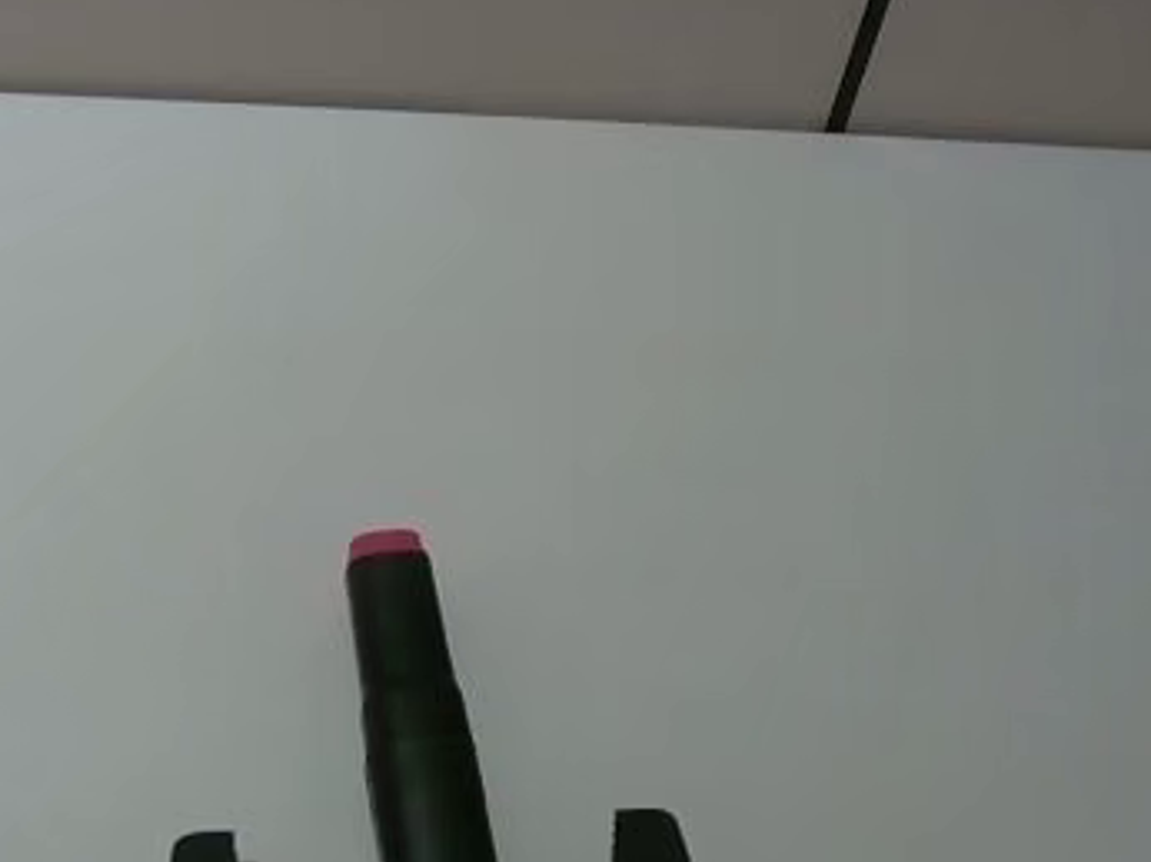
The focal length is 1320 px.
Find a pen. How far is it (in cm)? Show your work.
Position in the image: (400, 670)
Edges: (378, 848), (490, 828)
Size in the image = sqrt((490 - 378)^2 + (848 - 828)^2) = 114 px
True size: about 1.5 cm
Depth = focal length * true size / size in the image = 1320 * 1.5 / 114 = 17.4 cm
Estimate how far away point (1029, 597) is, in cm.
23.2
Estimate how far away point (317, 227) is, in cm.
26.5
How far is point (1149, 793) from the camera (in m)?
0.213
